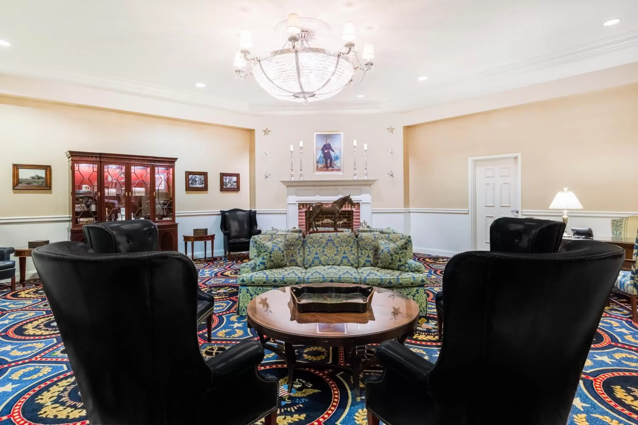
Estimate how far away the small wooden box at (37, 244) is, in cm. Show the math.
Endpoints: (27, 245), (49, 242)
Actual span ≈ 30.1 cm
Span in pixels = √((49 − 27)² + (245 − 242)²) = 22 px
Focal length ≈ 330 px
Distance = focal length × actual span / span in pixels = 330 × 30.1 / 22 = 451.5 cm
